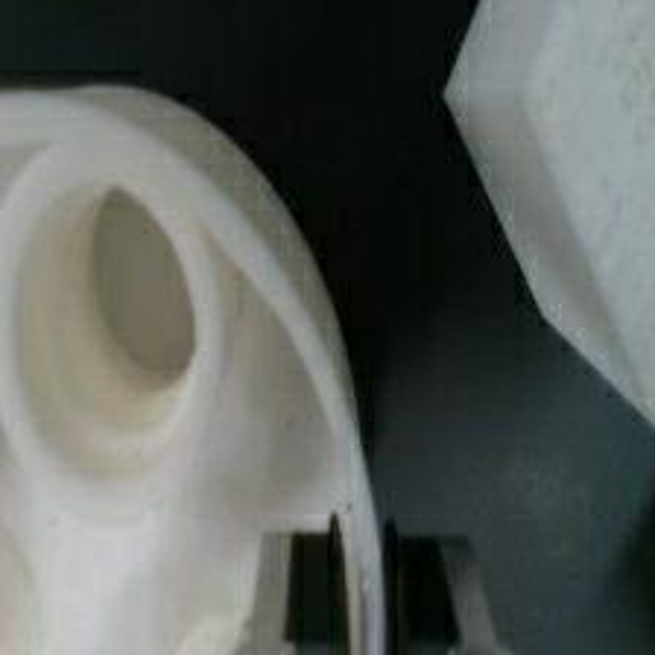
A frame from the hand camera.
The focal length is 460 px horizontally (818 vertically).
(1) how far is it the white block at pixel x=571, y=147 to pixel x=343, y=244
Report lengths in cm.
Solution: 4.6 cm
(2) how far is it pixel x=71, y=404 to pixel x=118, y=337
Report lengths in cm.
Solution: 1.3 cm
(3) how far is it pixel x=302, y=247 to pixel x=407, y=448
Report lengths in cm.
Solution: 3.5 cm
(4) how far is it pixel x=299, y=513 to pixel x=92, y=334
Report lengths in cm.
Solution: 5.3 cm
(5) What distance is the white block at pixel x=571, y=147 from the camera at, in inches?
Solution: 2.4 in
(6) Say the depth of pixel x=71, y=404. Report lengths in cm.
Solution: 10.4 cm
